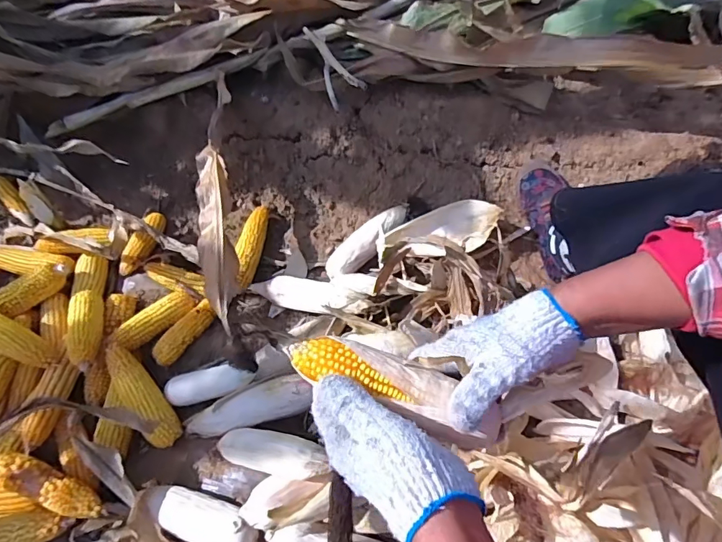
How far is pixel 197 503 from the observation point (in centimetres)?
65.7

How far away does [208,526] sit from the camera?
2.087 feet

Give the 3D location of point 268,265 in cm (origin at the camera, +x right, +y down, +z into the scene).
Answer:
(-18.5, -1.1, 90.3)

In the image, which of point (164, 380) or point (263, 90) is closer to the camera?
point (164, 380)

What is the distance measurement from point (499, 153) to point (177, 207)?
0.673 meters

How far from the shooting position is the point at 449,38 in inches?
32.87

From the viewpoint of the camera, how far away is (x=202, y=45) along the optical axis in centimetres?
91.5

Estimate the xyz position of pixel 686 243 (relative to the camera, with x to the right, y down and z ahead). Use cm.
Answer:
(23.7, -2.0, 33.0)

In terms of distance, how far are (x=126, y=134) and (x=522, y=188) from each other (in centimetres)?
85.1

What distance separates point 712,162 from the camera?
781 mm

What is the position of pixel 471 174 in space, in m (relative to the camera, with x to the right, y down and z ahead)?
(0.215, -0.186, 0.880)

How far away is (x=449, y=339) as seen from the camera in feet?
1.212

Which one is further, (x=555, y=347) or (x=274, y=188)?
(x=274, y=188)

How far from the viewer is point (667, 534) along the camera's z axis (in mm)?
568

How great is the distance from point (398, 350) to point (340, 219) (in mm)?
331

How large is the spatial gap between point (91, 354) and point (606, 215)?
78.2 cm

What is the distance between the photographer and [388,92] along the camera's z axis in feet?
3.031

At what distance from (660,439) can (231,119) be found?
94.5 centimetres

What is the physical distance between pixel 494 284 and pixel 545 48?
0.420 m

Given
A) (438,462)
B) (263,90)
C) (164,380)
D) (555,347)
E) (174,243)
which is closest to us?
(438,462)

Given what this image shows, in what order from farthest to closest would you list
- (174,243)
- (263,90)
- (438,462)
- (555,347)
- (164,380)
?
(263,90)
(174,243)
(164,380)
(555,347)
(438,462)

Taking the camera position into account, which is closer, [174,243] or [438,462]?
[438,462]

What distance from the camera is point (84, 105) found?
35.79 inches
